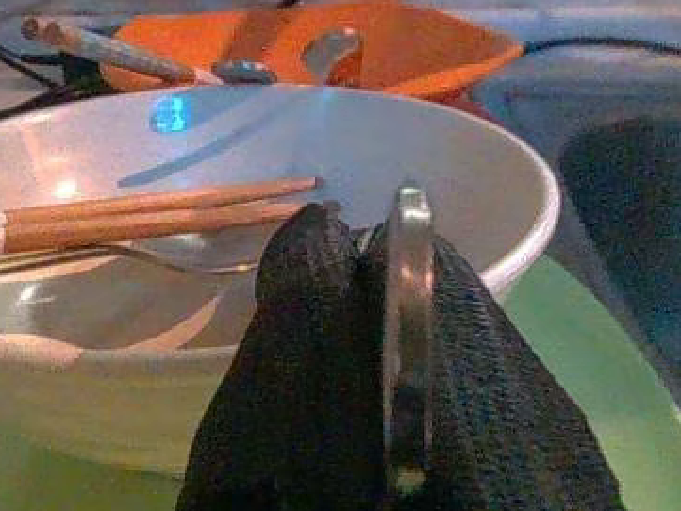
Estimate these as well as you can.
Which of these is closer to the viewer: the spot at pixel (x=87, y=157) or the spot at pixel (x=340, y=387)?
spot at pixel (x=340, y=387)
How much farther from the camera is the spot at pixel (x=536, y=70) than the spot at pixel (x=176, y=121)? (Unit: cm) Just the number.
27.0
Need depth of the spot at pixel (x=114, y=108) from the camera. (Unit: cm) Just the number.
22.8
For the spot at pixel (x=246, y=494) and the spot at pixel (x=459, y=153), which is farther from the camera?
spot at pixel (x=459, y=153)
